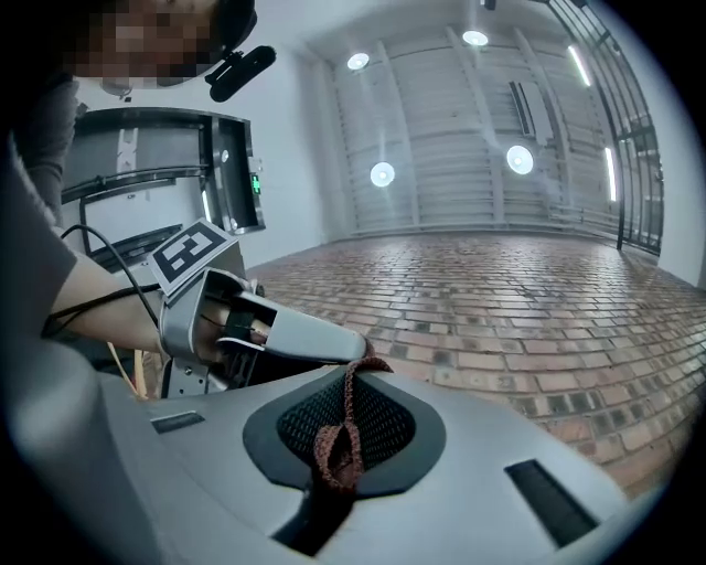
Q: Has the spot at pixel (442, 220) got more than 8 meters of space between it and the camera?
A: no
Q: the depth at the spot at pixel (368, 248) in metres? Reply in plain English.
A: The estimated depth of the spot at pixel (368, 248) from the camera is 2.09 meters.
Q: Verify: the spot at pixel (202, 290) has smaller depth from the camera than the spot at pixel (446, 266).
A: yes
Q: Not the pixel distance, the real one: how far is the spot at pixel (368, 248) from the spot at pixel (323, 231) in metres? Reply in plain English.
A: The straight-line distance between the spot at pixel (368, 248) and the spot at pixel (323, 231) is 1.95 meters.
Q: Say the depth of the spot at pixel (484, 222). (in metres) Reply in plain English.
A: The distance from the camera to the spot at pixel (484, 222) is 2.86 meters.
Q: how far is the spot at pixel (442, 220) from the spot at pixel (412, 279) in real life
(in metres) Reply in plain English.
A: Straight-line distance, the spot at pixel (412, 279) to the spot at pixel (442, 220): 3.30 meters.
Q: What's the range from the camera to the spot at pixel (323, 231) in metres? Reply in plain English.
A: The spot at pixel (323, 231) appears at a camera distance of 3.66 meters.
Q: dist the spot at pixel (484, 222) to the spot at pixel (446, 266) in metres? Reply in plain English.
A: Straight-line distance, the spot at pixel (484, 222) to the spot at pixel (446, 266): 3.06 meters.
